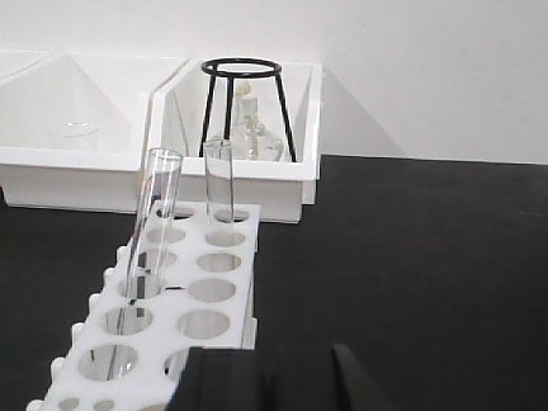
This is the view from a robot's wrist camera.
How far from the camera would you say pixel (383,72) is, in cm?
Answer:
74.7
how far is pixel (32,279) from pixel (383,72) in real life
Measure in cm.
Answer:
46.1
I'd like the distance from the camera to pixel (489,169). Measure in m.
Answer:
0.754
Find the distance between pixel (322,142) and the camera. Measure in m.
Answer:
0.785
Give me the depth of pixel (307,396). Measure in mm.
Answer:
97
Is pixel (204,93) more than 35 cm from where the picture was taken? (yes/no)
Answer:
Yes
